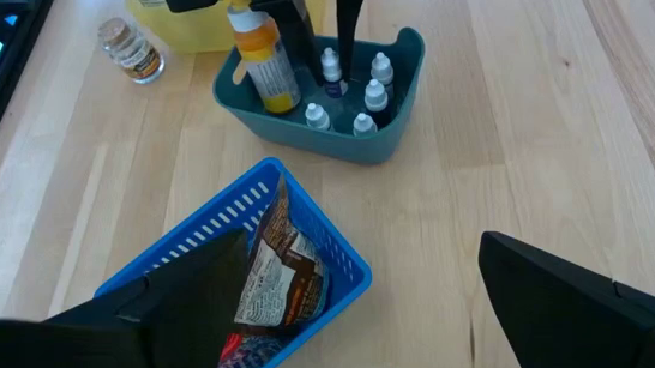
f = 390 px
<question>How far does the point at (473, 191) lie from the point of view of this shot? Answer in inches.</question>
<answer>approximately 11.3 in</answer>
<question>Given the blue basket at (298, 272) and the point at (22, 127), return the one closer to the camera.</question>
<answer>the blue basket at (298, 272)</answer>
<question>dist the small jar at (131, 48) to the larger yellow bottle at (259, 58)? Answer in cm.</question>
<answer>approximately 17.0 cm</answer>
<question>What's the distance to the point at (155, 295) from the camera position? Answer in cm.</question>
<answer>approximately 6.6 cm</answer>
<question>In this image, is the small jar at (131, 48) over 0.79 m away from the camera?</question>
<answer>no</answer>
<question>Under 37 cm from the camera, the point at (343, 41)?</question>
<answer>yes</answer>
